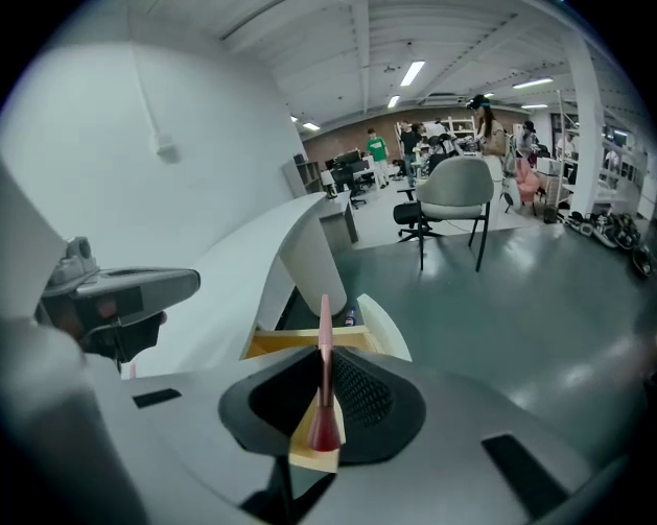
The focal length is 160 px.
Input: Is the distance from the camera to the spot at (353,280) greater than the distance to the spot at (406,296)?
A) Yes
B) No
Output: A
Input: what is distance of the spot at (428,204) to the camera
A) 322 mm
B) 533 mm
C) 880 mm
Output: C
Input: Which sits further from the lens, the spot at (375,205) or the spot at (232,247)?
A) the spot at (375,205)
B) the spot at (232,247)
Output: A
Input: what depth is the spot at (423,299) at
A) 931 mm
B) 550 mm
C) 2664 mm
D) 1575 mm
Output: A
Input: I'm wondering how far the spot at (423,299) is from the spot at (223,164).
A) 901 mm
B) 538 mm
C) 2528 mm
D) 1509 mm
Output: D
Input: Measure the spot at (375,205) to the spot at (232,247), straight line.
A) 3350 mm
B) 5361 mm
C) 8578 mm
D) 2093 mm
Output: A
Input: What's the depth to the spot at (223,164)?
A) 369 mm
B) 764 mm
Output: B
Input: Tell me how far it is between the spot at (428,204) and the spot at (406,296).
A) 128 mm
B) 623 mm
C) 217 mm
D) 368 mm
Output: B
